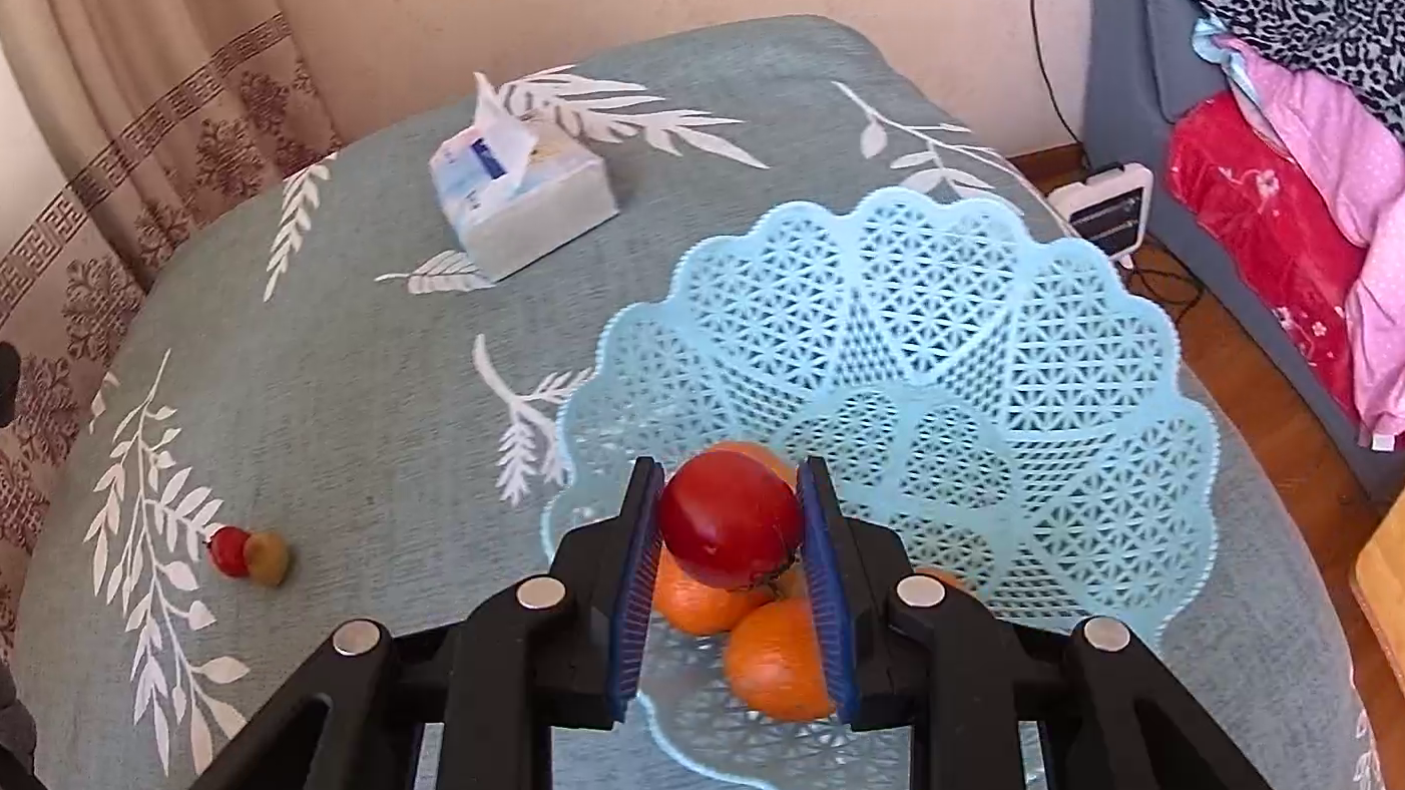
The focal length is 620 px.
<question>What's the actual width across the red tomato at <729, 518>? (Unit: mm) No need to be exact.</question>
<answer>roughly 28 mm</answer>
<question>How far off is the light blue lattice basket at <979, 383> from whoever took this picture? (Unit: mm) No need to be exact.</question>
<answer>roughly 232 mm</answer>
